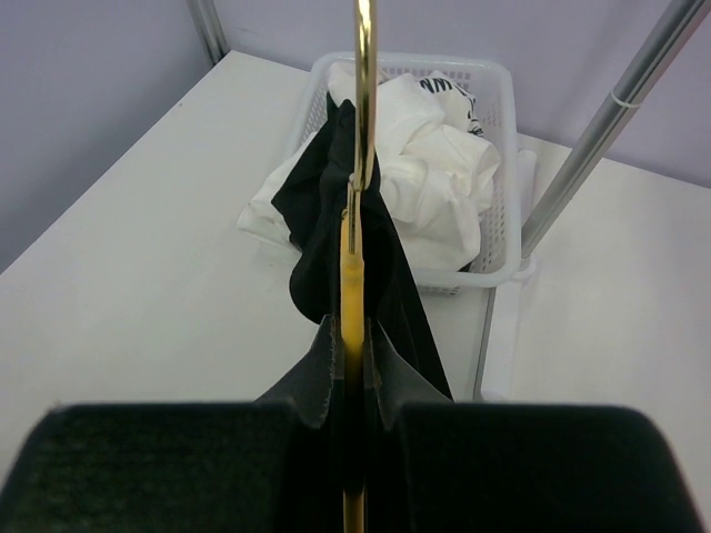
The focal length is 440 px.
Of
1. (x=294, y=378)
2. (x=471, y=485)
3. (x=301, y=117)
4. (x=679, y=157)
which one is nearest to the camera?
(x=471, y=485)

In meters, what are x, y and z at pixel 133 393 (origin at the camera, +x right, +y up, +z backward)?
(-0.247, -0.134, -0.472)

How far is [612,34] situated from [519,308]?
336mm

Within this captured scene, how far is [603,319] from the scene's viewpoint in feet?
1.639

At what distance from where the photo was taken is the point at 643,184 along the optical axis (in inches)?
23.58

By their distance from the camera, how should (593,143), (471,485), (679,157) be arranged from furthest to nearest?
(679,157) → (593,143) → (471,485)

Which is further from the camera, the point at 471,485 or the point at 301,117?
the point at 301,117

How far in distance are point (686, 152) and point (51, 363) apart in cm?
83.3

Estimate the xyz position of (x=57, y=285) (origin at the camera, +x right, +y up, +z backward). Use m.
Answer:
(-0.382, -0.018, -0.543)

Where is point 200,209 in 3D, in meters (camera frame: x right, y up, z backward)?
(-0.220, 0.086, -0.599)

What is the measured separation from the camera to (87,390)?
47.5 centimetres

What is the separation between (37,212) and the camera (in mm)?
617

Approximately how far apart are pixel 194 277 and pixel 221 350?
0.108 metres

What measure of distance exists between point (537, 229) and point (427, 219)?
0.118 m

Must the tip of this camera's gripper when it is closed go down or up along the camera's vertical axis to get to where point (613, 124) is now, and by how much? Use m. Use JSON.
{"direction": "up", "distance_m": 0.130}

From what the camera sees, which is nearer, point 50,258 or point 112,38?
point 50,258

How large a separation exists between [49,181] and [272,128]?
1.081 feet

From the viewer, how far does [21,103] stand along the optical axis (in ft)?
1.791

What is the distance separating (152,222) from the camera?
0.590 meters

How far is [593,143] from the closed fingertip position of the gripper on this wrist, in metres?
0.295

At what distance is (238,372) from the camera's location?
480 mm

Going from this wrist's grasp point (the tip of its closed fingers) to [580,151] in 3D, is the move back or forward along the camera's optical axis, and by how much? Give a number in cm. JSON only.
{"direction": "forward", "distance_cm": 20.7}

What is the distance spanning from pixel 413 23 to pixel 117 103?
464 millimetres

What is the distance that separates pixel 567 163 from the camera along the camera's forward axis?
1.233 feet

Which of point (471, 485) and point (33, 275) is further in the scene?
point (33, 275)

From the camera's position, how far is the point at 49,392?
0.475 metres

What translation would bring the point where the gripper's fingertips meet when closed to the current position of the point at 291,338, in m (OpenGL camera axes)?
(-0.076, -0.057, -0.350)
